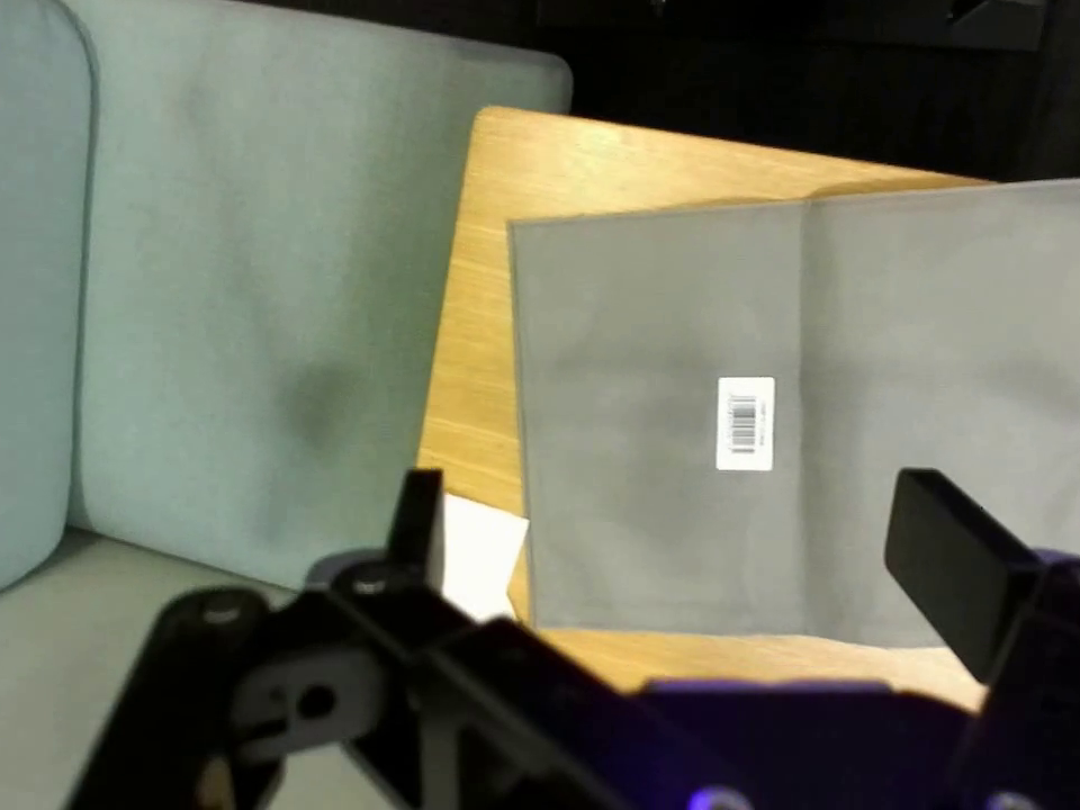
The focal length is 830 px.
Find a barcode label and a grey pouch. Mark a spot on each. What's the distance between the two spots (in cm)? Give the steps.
Barcode label: at (745, 423), depth: about 49.7 cm
Grey pouch: at (863, 371), depth: about 48.0 cm
Gap in the image plane: about 7.1 cm
Depth gap = 49.7 - 48.0 = 1.7 cm
Distance = sqrt(gap in the image plane^2 + depth gap^2) = sqrt(7.1^2 + 1.7^2) = 7.3 cm
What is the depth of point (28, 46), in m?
0.75
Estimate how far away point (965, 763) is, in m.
0.07
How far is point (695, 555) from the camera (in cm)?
51.8
